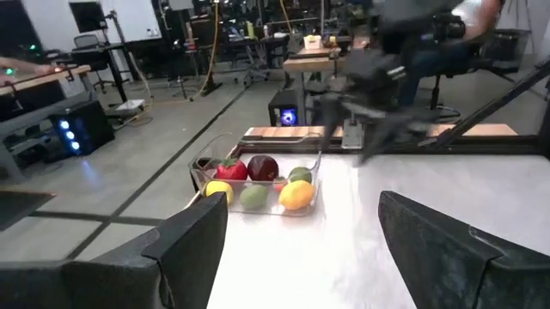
[INFO] the yellow lemon at 298,191 distance from fingertips: 16.7 inches
